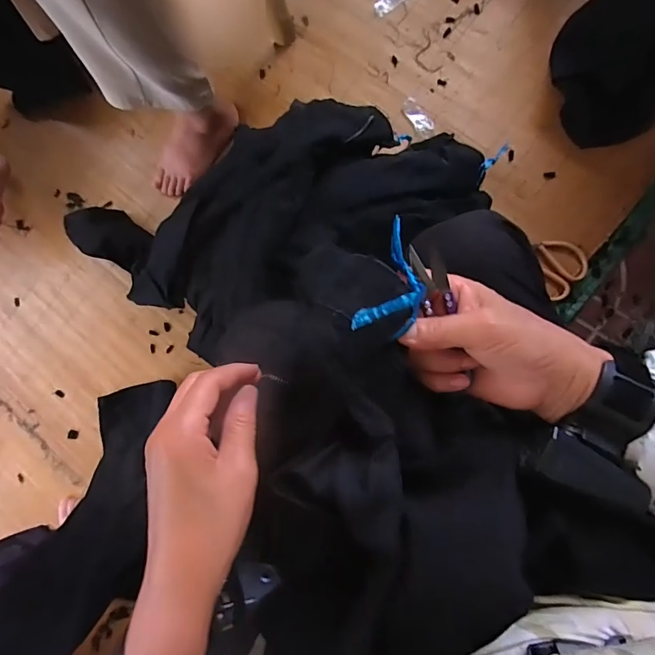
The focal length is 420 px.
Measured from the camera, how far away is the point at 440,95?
841 mm

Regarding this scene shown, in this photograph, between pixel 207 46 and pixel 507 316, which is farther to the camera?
pixel 207 46

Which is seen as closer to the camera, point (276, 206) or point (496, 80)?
point (276, 206)

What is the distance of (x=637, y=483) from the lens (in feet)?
0.849

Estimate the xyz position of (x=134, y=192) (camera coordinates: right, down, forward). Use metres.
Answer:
(-0.417, -0.290, 0.896)

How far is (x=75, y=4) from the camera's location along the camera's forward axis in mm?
577

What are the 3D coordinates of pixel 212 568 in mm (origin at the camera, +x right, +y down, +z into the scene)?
(-62, 129, 222)

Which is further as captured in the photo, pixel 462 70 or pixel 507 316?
pixel 462 70

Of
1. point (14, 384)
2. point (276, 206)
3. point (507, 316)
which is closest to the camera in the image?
point (507, 316)

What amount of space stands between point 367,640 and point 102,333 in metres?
0.829

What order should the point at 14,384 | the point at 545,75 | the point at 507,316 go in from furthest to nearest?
the point at 14,384, the point at 545,75, the point at 507,316

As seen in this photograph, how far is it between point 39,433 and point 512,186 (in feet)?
3.565

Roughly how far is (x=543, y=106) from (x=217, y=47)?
0.658 m

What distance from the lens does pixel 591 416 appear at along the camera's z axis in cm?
25.9

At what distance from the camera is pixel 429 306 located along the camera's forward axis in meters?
0.275

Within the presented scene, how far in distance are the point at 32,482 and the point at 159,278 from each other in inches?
21.87

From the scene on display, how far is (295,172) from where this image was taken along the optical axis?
2.213 feet

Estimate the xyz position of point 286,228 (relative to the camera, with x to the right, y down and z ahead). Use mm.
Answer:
(-65, -154, 653)

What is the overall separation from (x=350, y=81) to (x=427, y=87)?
155mm

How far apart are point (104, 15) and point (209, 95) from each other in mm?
217

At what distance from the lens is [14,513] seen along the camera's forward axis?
2.866ft

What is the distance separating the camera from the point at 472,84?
2.738 feet

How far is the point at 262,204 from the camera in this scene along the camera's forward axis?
67.1 cm
